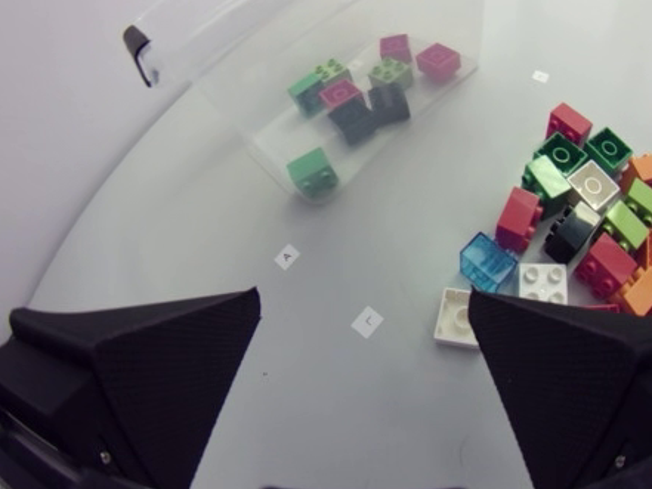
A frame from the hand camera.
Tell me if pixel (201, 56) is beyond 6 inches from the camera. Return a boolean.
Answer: False
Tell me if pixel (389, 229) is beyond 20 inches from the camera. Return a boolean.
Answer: False
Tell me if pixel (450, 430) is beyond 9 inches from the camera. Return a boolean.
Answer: False
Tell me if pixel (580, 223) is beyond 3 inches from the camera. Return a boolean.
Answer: True
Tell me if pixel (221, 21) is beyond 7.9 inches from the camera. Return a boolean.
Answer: False
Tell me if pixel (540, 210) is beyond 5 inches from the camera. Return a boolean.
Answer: True
